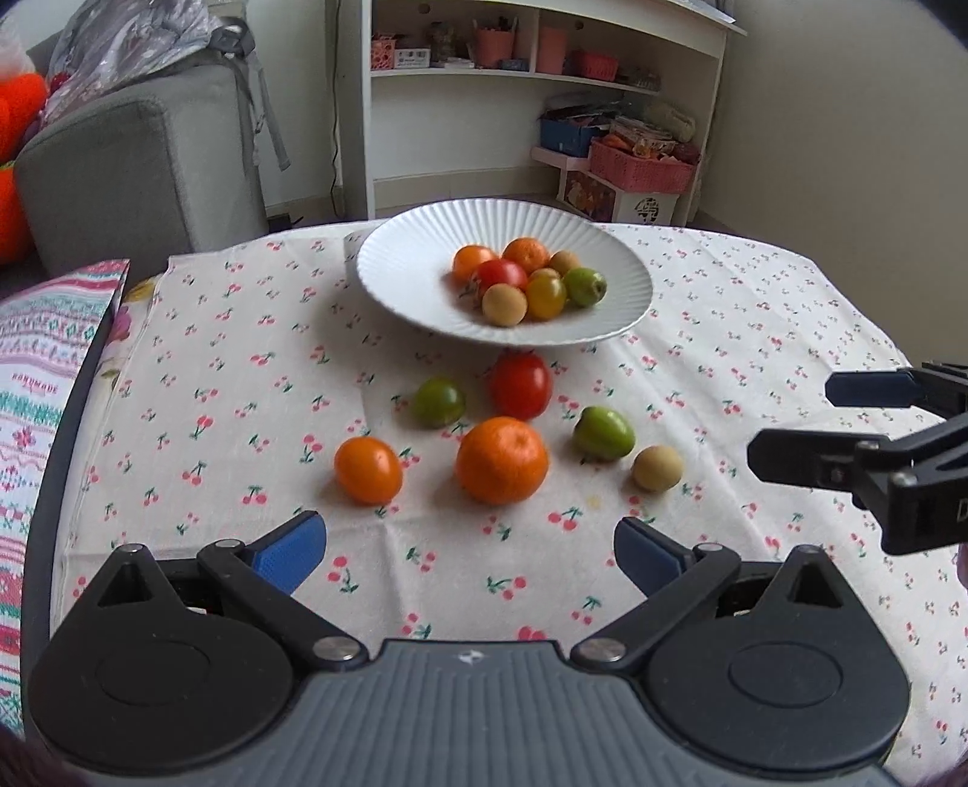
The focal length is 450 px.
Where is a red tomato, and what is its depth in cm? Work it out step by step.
Pixel: (519, 378)
Endpoints: (489, 385), (551, 387)
Size in pixels = √((551 - 489)² + (387 - 385)²) = 62 px
Real size ≈ 3.4 cm
Distance from the camera = focal length × real size / size in pixels = 450 × 3.4 / 62 = 24.7 cm
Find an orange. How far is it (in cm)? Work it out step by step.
Pixel: (502, 457)
Endpoints: (459, 447), (545, 476)
Size in pixels = √((545 - 459)² + (476 - 447)²) = 91 px
Real size ≈ 4.1 cm
Distance from the camera = focal length × real size / size in pixels = 450 × 4.1 / 91 = 20.3 cm
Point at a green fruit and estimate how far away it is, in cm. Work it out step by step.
Pixel: (603, 433)
Endpoints: (597, 458), (613, 410)
Size in pixels = √((613 - 597)² + (458 - 410)²) = 51 px
Real size ≈ 2.6 cm
Distance from the camera = focal length × real size / size in pixels = 450 × 2.6 / 51 = 22.9 cm
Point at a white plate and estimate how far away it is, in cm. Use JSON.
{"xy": [405, 261], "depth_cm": 31.6}
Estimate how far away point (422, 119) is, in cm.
110.2
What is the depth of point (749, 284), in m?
0.402
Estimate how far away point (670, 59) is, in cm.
94.2
